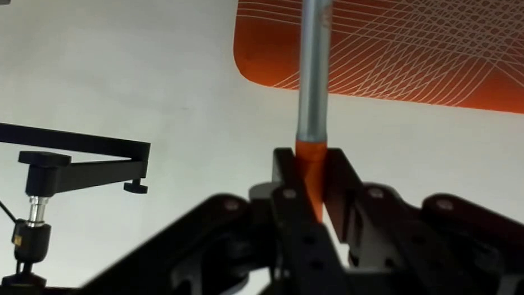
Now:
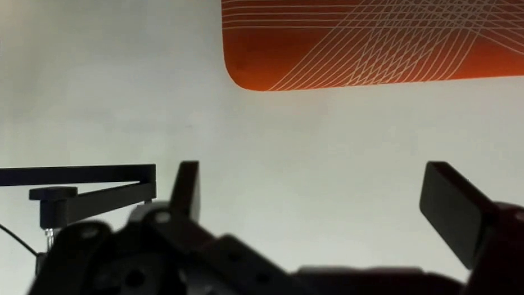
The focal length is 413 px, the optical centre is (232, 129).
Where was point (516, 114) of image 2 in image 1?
[514, 151]
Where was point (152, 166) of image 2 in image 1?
[147, 145]
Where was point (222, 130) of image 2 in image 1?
[218, 119]
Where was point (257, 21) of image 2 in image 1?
[275, 14]
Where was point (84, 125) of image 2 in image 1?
[77, 90]
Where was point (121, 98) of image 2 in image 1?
[120, 68]
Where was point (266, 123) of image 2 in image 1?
[264, 119]
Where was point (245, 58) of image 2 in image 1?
[255, 50]
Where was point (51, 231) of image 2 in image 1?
[36, 199]
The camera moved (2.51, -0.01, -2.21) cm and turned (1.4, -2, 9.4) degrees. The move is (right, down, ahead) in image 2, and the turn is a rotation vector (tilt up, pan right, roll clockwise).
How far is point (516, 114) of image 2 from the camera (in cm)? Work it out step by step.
Same point in image 1: (514, 151)
Lens distortion: small
Corrected for the turn = (514, 151) rotated by (-1.4, 2, -9.4) degrees = (536, 113)
Parallax in x = 536 - 516 = 20 px
Pixels from centre = 536 - 232 = 304 px
Depth = (focal length * move right - pixels from centre * move ahead) / parallax = (413 * 2.51 - 304 * (-2.21)) / 20 = (1036.63 - (-671.84)) / 20 = 1708.47 / 20 = 85.4 cm
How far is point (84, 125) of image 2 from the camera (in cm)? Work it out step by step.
Same point in image 1: (77, 90)
Lens distortion: small
Corrected for the turn = (77, 90) rotated by (-1.4, 2, -9.4) degrees = (90, 125)
Parallax in x = 90 - 84 = 6 px, too small to triangulate
Estimated depth ~ 111.2 cm
